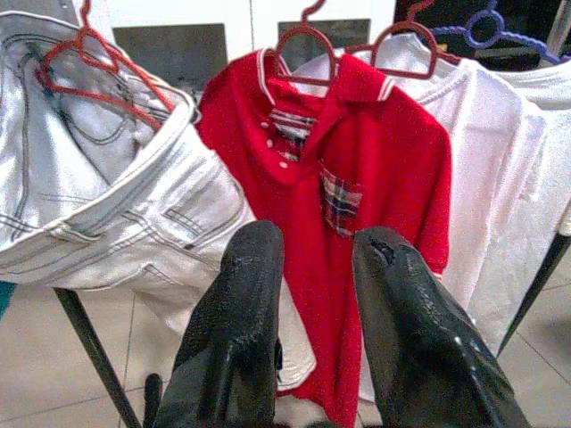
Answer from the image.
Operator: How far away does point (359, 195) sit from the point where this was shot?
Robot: Maybe 436mm.
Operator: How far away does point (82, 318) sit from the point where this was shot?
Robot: Maybe 497mm.
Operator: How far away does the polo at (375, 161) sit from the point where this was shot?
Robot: Maybe 411mm.
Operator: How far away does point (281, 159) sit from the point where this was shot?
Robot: Maybe 481mm.
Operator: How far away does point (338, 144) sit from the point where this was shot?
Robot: Maybe 429mm.
